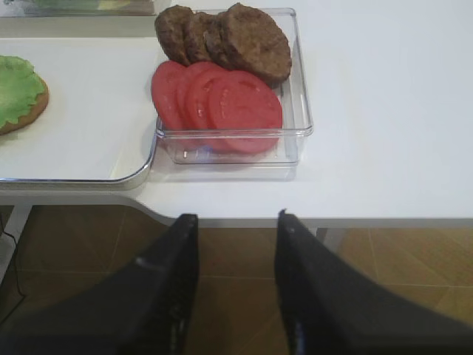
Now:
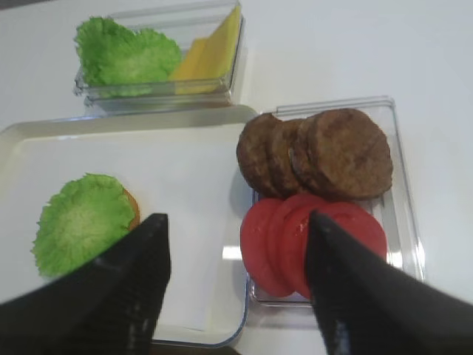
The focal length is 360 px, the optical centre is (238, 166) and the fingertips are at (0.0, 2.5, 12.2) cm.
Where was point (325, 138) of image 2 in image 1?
[236, 20]
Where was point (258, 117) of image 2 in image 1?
[178, 6]
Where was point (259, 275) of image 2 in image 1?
[167, 113]
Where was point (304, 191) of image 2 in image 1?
[215, 64]
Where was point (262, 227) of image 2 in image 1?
[173, 81]
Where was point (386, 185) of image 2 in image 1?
[286, 72]
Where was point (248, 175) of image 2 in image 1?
[164, 40]
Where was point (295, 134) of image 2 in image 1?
[210, 22]
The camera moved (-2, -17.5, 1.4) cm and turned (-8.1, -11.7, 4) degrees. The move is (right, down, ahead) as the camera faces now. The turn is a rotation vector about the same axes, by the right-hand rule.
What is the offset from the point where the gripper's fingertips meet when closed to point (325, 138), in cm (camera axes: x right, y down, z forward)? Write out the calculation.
Match in image 1: (236, 20)
Lens distortion: small
Corrected for the turn = (236, 20) rotated by (8.1, 11.7, -4) degrees = (300, -49)
Disparity in y = -49 − 138 = -187 px
Pixels from centre = -49 − 166 = -215 px
Depth = (focal length × move down − pixels from centre × move ahead) / disparity = (360 × (-17.5) − (-215) × 1.4) / (-187) = (-6300 − (-301)) / (-187) = -5999 / (-187) = 32.1 cm
Right of the camera = (x − centre x) × depth / focal length = (325 − 238) × 32.1 / 360 = 7.8 cm
Down from the camera = (y − centre y) × depth / focal length = (138 − 166) × 32.1 / 360 = -2.5 cm
Offset = (right, down, depth) − fingertips = (7.8, -2.5, 32.1) − (0.0, 2.5, 12.2) = (7.8, -5.0, 19.9) cm
Is that point where the fingertips would close? no
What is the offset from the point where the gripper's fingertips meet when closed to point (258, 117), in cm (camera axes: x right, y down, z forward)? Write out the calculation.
Match in image 1: (178, 6)
Lens distortion: small
Corrected for the turn = (178, 6) rotated by (8.1, 11.7, -4) degrees = (237, -54)
Disparity in y = -54 − 117 = -171 px
Pixels from centre = -54 − 166 = -220 px
Depth = (focal length × move down − pixels from centre × move ahead) / disparity = (360 × (-17.5) − (-220) × 1.4) / (-171) = (-6300 − (-308)) / (-171) = -5992 / (-171) = 35.0 cm
Right of the camera = (x − centre x) × depth / focal length = (258 − 238) × 35.0 / 360 = 1.9 cm
Down from the camera = (y − centre y) × depth / focal length = (117 − 166) × 35.0 / 360 = -4.8 cm
Offset = (right, down, depth) − fingertips = (1.9, -4.8, 35.0) − (0.0, 2.5, 12.2) = (1.9, -7.3, 22.8) cm
Is that point where the fingertips would close? no
